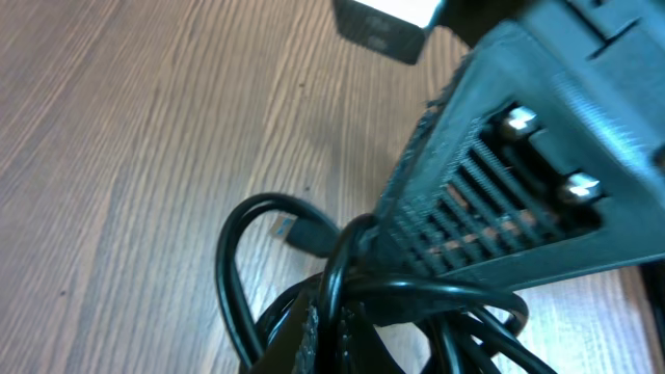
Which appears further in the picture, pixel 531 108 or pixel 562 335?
pixel 562 335

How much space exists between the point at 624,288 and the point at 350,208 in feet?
0.83

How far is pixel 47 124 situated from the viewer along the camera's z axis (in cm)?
32.8

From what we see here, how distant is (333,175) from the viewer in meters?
0.32

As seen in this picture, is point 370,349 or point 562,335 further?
point 562,335

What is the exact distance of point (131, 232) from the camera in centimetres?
29.1

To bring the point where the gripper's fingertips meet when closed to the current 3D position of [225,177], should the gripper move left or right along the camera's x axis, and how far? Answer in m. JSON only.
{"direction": "left", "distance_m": 0.100}

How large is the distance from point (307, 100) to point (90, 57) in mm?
241

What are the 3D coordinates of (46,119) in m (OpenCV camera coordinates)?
(-0.284, -0.066, 0.330)

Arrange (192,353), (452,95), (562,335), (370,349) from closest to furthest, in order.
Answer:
(370,349), (452,95), (192,353), (562,335)

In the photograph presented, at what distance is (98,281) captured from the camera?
0.896 ft

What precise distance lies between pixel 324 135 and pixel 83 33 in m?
0.30

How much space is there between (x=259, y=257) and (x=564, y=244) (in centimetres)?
24.4

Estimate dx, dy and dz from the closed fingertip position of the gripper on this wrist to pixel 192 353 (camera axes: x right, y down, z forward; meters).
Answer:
(-0.107, 0.094, 0.161)

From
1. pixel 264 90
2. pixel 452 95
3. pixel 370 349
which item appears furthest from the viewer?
pixel 264 90

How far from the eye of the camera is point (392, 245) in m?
0.10

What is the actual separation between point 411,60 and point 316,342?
130 millimetres

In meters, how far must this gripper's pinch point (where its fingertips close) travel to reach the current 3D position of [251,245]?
0.21

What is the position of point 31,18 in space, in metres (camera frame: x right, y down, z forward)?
(-0.343, -0.192, 0.381)

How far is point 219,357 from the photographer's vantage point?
0.26m

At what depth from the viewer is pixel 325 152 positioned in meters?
0.33

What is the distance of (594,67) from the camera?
7.3cm

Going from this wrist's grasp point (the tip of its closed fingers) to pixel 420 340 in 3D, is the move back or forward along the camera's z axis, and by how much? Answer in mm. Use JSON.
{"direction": "forward", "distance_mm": 175}

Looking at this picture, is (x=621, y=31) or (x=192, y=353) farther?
(x=192, y=353)

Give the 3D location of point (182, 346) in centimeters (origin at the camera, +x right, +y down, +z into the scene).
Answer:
(-11.7, 12.2, 25.8)

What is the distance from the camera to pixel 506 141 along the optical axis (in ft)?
0.27

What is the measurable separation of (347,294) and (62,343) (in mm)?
282
